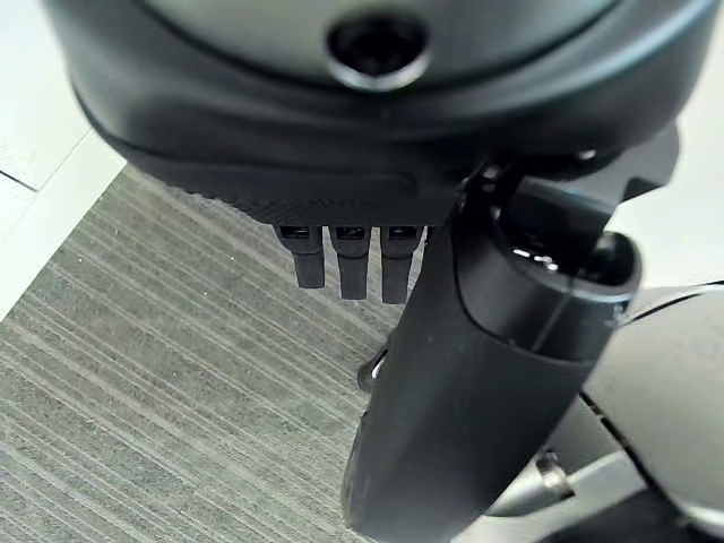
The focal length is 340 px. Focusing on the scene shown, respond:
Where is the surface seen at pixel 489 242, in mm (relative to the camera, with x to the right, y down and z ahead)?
(20, -7, 61)

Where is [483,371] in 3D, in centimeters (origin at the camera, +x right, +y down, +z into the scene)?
(2.1, 1.7, 6.8)

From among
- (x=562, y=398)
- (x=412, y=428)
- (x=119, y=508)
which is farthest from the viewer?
(x=119, y=508)

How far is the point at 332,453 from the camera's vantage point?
0.56 metres

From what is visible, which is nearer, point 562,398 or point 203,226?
point 562,398

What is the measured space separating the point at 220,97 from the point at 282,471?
1.987 feet

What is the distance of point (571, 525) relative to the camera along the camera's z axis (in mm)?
90

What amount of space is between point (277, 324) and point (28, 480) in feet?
1.41

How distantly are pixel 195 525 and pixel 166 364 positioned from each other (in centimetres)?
24.8

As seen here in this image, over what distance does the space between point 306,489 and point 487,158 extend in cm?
61.4

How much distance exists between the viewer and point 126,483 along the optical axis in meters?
0.51

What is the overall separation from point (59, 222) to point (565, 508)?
69.6 centimetres

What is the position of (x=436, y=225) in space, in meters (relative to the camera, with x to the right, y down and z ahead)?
(0.014, -0.014, 0.083)

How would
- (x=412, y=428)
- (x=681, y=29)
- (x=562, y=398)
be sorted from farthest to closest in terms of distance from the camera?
(x=412, y=428) > (x=562, y=398) > (x=681, y=29)

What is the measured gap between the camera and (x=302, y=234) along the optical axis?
118mm

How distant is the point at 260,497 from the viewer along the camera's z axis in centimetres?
53.5

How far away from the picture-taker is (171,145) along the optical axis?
57 millimetres

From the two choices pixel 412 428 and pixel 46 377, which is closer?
pixel 412 428

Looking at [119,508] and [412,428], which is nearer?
[412,428]

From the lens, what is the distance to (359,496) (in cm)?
12.0

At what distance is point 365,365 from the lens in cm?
57.5

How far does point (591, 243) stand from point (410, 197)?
0.109 feet

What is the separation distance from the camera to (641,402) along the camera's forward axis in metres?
0.09
